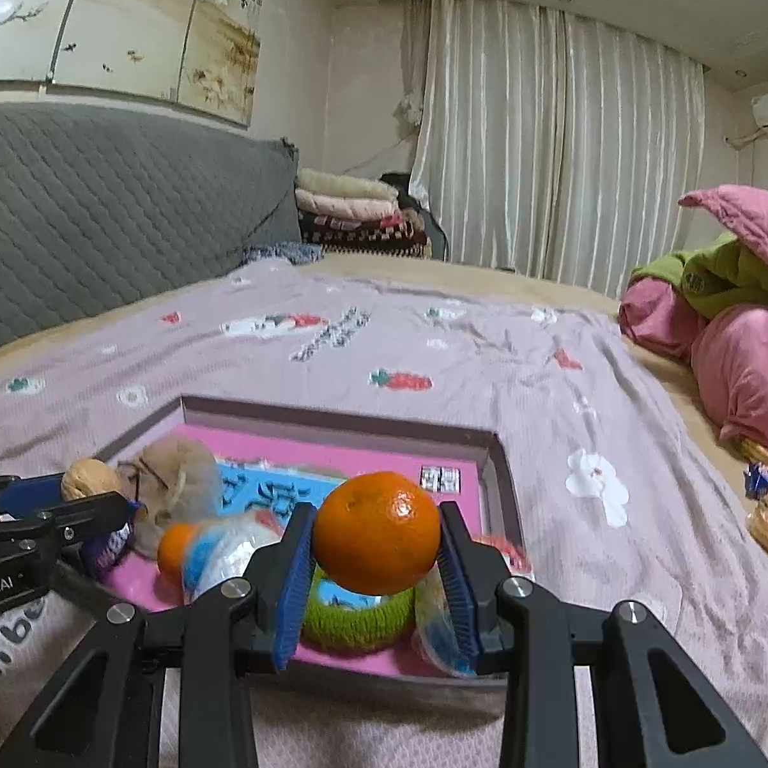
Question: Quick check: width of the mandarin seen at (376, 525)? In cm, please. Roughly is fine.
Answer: 3 centimeters

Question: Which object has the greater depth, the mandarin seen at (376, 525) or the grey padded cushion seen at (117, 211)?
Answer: the grey padded cushion

